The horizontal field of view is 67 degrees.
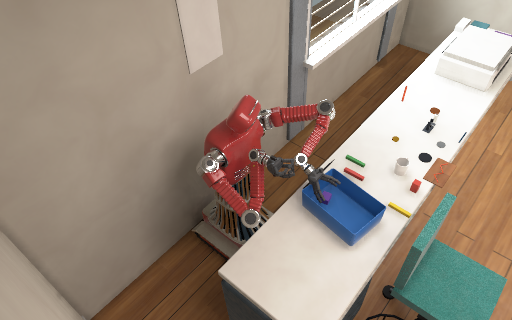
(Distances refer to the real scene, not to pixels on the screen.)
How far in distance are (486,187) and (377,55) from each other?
191.4 centimetres

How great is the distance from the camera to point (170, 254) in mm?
2878

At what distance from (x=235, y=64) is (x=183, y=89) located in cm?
44.0

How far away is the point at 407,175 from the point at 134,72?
1659 mm

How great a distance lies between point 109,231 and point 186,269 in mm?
700

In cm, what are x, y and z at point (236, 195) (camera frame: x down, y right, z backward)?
(18.3, -10.1, -200.6)

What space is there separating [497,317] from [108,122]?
2619 millimetres

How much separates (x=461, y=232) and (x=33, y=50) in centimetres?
294.1

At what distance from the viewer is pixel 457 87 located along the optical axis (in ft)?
9.564

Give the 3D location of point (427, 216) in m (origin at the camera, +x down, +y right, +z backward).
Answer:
(0.438, 1.330, -3.016)

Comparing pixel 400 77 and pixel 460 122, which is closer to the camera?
pixel 460 122

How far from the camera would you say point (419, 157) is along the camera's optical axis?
2.430m

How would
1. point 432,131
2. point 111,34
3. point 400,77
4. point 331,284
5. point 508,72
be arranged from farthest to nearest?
point 400,77
point 508,72
point 432,131
point 331,284
point 111,34

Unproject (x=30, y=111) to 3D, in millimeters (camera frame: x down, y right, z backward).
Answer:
(-201, -936, -1614)

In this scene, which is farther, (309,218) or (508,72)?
(508,72)

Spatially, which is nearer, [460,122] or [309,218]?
[309,218]

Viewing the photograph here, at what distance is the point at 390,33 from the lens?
14.062 ft

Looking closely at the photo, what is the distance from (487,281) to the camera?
2.079m

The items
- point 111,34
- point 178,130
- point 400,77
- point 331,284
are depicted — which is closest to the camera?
point 111,34

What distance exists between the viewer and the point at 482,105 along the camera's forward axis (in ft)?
9.061

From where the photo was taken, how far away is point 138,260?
2.680 meters

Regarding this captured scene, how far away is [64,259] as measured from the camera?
2144 millimetres

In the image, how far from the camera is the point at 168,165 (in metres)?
2.459
